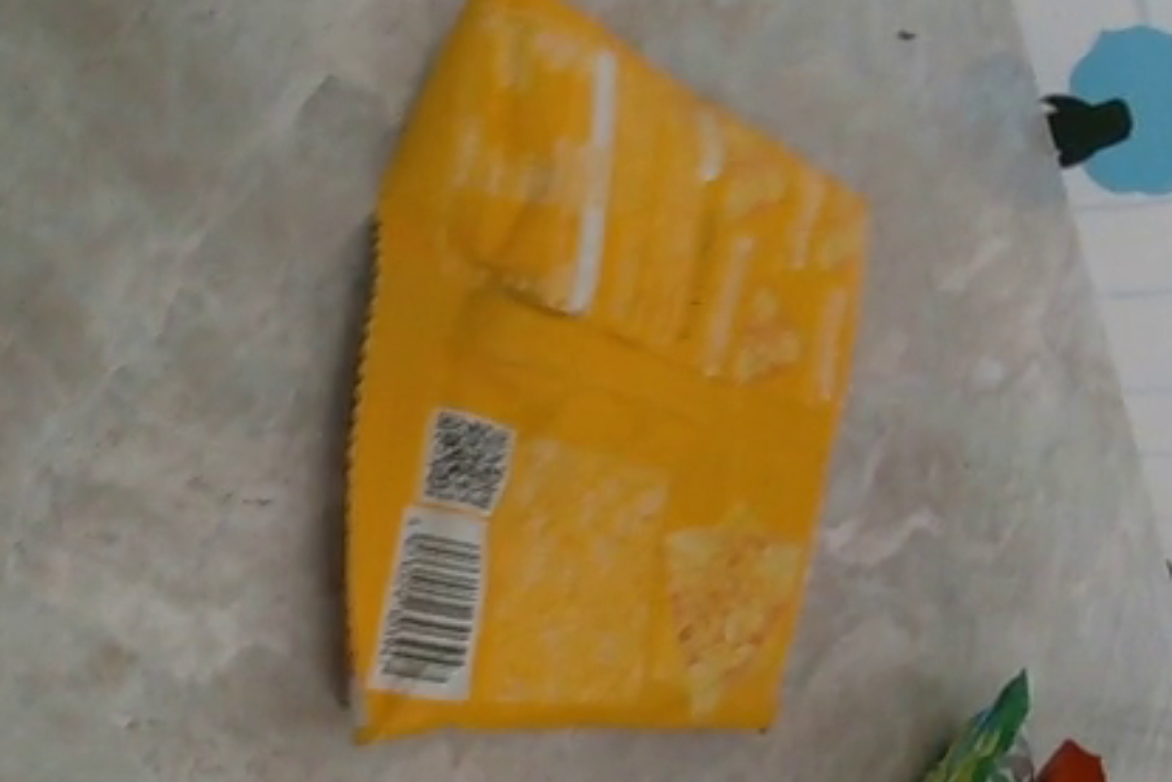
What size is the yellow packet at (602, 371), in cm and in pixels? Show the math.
Real size ≈ 12.4 cm
Edge pixels: (559, 727), (641, 58)
Size in pixels = sqrt((641 - 559)^2 + (727 - 58)^2) = 674 px
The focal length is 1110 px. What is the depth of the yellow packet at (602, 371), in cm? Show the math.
Depth = focal length * real size / size in pixels = 1110 * 12.4 / 674 = 20.4 cm
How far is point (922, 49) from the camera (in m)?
0.355
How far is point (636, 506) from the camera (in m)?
0.215
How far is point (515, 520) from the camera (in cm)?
19.5
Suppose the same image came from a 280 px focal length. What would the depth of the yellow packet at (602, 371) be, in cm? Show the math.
Depth = focal length * real size / size in pixels = 280 * 12.4 / 674 = 5.2 cm
